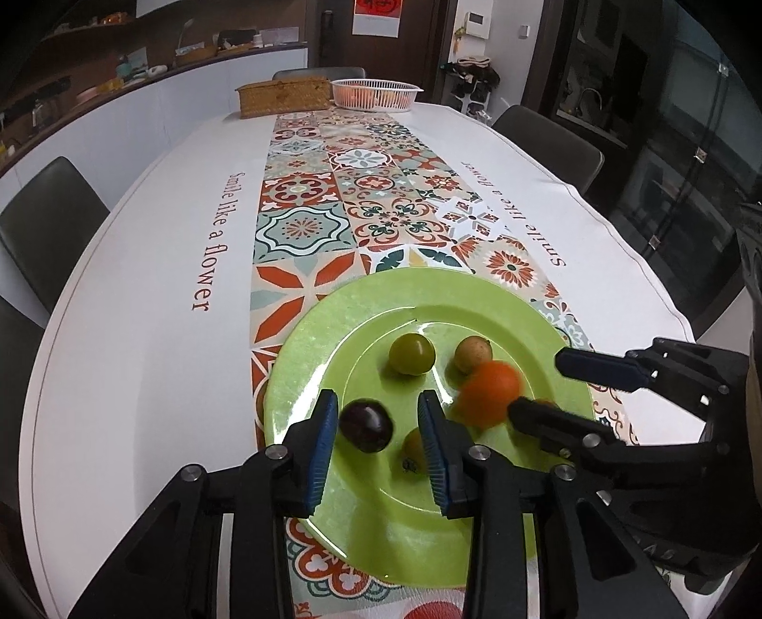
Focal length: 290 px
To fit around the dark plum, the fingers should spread 3.1 cm.
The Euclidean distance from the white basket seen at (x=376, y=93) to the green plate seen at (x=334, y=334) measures 76.5 cm.
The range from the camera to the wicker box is 58.5 cm.
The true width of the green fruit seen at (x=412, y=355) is 2.9 cm.
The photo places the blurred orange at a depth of 14.8 cm.
